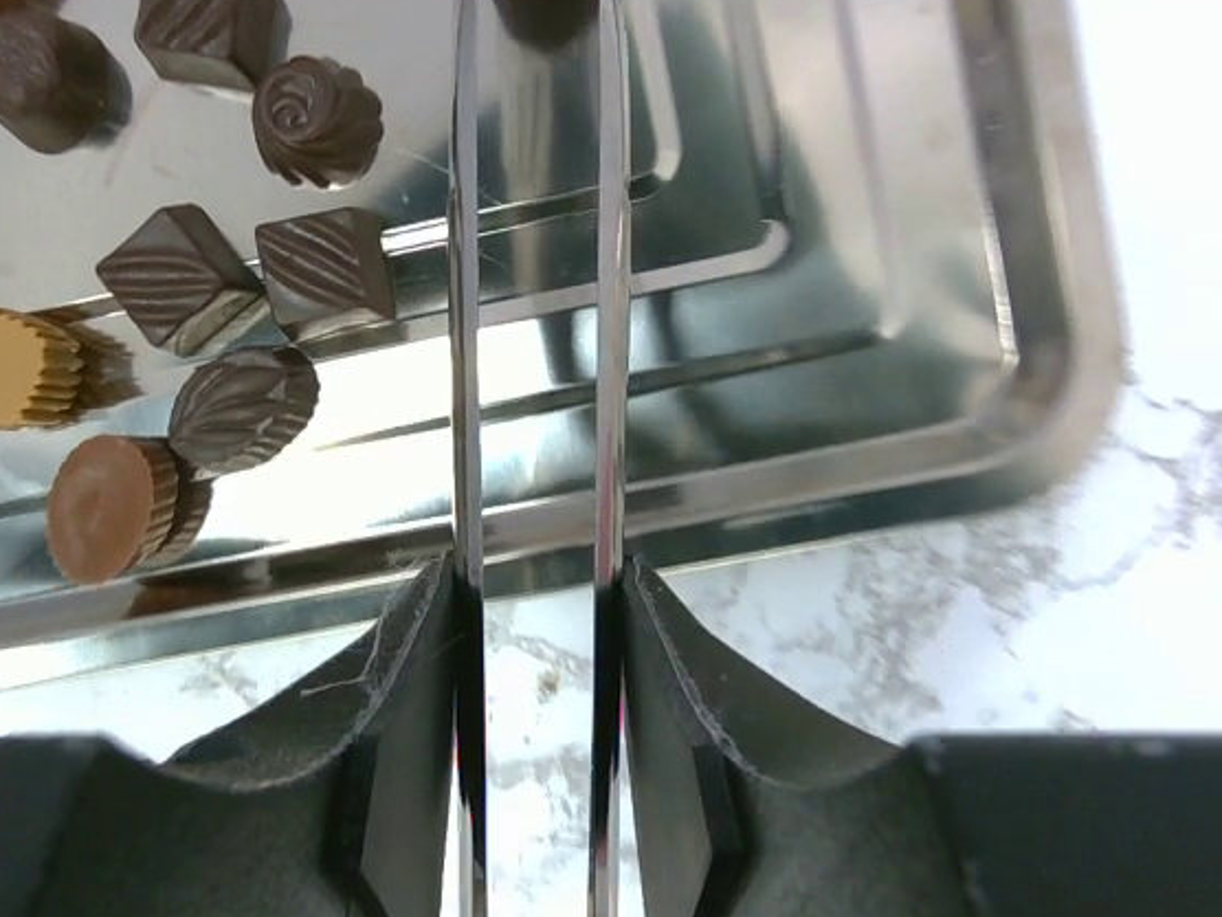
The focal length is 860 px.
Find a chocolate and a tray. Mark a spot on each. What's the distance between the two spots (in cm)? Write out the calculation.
Chocolate: pixel (317, 122), depth ≈ 19.1 cm
Tray: pixel (878, 339), depth ≈ 19.6 cm
Gap in the image plane ≈ 13.5 cm
Depth gap = 19.6 − 19.1 = 0.5 cm
Distance = √(gap in the image plane² + depth gap²) = √(13.5² + 0.5²) = 13.5 cm
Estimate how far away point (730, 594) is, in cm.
20.2
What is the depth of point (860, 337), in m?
0.196
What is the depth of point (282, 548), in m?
0.208
